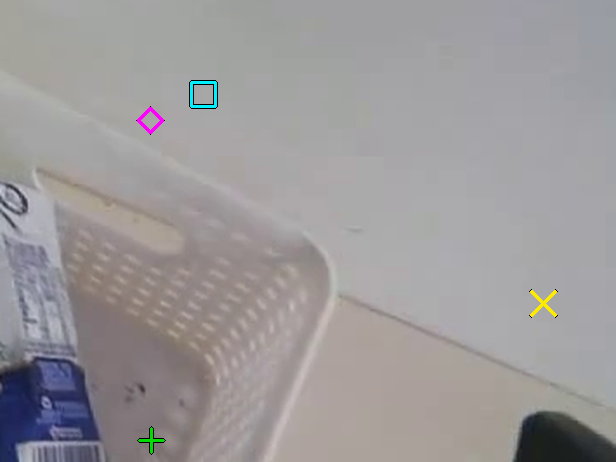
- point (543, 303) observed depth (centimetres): 32.3
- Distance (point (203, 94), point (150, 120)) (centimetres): 2.8
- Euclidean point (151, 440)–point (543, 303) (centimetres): 14.9
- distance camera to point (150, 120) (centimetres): 29.1
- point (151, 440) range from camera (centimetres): 29.1
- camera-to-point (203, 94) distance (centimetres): 27.4
